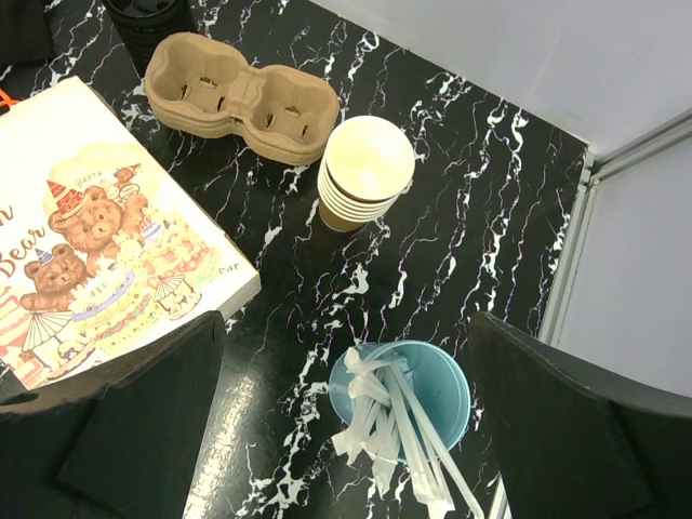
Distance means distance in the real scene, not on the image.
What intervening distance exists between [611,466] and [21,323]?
441mm

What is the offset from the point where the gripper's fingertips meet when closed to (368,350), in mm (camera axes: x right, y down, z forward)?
(21, 72, 298)

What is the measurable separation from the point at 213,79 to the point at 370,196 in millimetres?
271

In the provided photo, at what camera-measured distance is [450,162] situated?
607 millimetres

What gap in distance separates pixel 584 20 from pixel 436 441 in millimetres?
499

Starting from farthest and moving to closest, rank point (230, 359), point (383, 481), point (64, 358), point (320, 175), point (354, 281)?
point (354, 281)
point (230, 359)
point (320, 175)
point (64, 358)
point (383, 481)

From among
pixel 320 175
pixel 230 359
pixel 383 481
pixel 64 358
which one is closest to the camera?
pixel 383 481

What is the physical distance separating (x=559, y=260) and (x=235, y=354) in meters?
0.467

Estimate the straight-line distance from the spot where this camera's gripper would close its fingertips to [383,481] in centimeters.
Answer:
20.2

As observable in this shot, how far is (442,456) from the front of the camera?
357mm

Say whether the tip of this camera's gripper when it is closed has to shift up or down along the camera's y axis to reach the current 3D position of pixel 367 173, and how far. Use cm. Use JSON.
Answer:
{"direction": "up", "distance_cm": 10.7}

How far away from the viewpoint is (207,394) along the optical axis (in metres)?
0.130

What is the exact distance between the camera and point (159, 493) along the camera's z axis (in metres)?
0.098

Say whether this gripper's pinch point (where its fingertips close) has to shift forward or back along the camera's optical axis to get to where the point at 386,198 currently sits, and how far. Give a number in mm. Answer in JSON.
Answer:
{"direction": "forward", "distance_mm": 260}

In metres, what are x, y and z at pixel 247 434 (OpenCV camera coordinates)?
(-0.118, 0.195, 0.484)

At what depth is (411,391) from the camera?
42.7cm

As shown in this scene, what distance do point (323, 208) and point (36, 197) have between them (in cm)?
27.7

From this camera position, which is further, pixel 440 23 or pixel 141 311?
pixel 440 23

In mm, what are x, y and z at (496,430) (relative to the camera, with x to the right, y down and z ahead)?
(43, 48, 122)

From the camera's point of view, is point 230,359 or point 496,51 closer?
point 230,359

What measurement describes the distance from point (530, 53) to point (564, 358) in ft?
1.906

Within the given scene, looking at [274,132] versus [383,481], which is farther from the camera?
[274,132]

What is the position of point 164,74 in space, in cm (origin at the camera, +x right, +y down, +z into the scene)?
(-20.9, -21.4, 47.3)

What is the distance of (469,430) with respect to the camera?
535 mm

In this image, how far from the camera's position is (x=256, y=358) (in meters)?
0.502

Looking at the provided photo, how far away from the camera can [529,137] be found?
0.643 metres

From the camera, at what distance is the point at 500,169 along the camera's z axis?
0.621m
